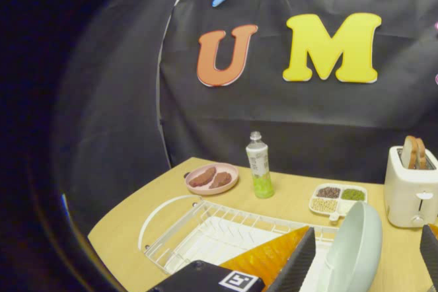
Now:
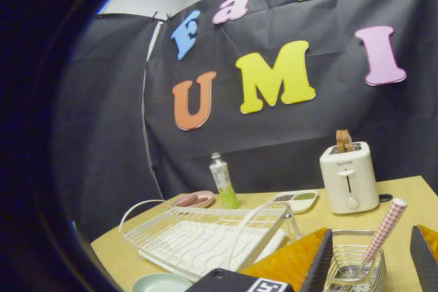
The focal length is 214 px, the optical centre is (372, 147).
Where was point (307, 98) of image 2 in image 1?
[366, 80]
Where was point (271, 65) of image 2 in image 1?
[331, 33]
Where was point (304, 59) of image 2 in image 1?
[372, 35]
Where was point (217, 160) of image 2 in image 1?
[257, 143]
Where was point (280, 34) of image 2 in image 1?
[348, 0]
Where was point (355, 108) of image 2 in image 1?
[417, 104]
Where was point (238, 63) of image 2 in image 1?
[289, 22]
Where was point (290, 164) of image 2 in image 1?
[333, 149]
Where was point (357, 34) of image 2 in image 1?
[437, 25]
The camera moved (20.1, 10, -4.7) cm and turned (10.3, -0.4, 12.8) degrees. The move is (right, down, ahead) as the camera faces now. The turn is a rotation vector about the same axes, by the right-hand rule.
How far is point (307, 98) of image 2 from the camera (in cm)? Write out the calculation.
Match in image 1: (366, 80)
Lens distortion: too large to triangulate
Estimated depth ≈ 78.4 cm
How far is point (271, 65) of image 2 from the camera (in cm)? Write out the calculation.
Match in image 1: (331, 33)
Lens distortion: too large to triangulate
Estimated depth ≈ 75.1 cm
